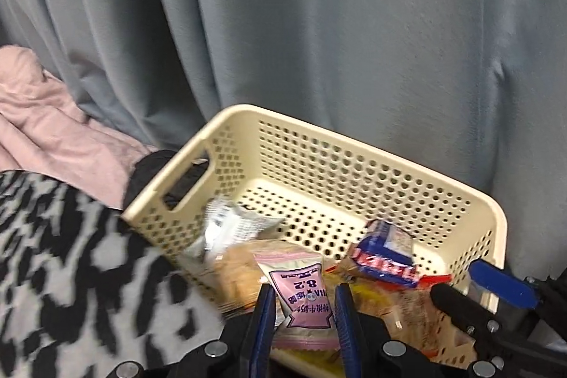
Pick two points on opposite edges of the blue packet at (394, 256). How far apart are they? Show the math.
True size ≈ 4.7 cm
Endpoints: (361, 240), (415, 267)
Size in the image = √((415 - 361)² + (267 - 240)²) = 60 px
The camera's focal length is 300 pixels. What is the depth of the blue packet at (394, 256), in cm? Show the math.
Depth = focal length · true size / size in the image = 300 · 4.7 / 60 = 23.5 cm
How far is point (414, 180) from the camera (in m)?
0.254
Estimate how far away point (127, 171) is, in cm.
38.3
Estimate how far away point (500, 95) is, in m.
0.227
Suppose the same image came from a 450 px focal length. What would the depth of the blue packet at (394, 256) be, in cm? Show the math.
Depth = focal length · true size / size in the image = 450 · 4.7 / 60 = 35.2 cm
